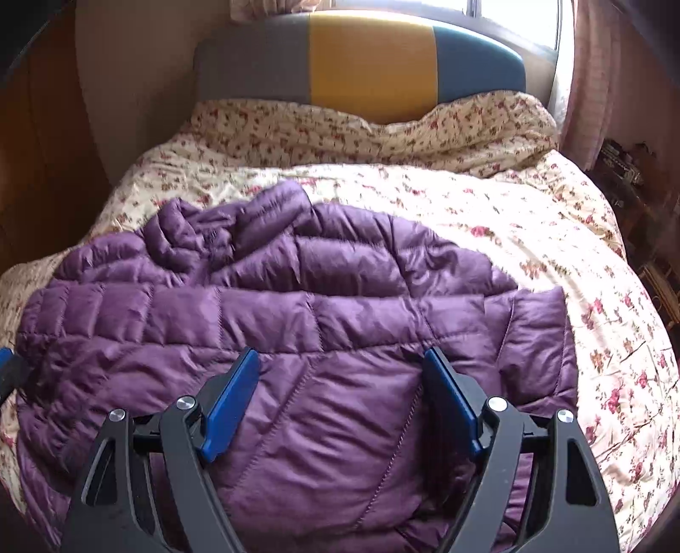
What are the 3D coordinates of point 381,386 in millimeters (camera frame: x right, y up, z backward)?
(20, -48, -117)

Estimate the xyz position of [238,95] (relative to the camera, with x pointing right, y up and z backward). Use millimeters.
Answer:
(-303, 569, -588)

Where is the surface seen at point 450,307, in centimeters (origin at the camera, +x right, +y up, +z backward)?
(6.8, -1.4, -14.8)

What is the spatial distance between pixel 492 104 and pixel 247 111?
0.764m

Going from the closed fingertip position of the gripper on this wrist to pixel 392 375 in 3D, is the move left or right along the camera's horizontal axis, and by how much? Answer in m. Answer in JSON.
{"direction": "right", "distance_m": 0.025}

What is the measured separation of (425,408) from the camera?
108 millimetres

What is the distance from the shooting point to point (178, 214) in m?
0.216

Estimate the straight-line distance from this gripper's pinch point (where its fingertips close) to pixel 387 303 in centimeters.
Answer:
4.3

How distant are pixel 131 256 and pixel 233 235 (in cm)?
11.2

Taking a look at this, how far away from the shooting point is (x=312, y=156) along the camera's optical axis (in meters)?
0.688

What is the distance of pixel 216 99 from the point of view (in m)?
0.582

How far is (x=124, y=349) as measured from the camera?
11.0 centimetres

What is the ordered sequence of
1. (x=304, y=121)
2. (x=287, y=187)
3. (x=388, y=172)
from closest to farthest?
(x=287, y=187), (x=388, y=172), (x=304, y=121)

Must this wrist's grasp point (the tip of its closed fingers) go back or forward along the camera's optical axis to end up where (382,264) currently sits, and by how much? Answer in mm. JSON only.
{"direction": "forward", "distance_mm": 52}

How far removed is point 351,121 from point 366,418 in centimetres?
69.1

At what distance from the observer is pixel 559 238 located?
0.973 ft

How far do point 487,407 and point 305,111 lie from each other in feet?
2.433

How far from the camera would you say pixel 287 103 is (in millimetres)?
586

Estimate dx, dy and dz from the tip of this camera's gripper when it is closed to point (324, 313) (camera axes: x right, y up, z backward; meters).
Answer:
(-0.009, 0.021, -0.013)

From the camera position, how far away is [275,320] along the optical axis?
134 millimetres

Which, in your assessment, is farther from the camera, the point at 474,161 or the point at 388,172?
the point at 474,161

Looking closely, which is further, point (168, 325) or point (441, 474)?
point (168, 325)

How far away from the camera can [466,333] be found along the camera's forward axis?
134mm

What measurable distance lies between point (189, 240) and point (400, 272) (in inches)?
7.16

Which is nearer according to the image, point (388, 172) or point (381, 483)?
point (381, 483)

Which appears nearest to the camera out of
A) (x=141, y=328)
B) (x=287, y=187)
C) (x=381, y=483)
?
(x=381, y=483)

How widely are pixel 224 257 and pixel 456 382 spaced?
0.606 feet
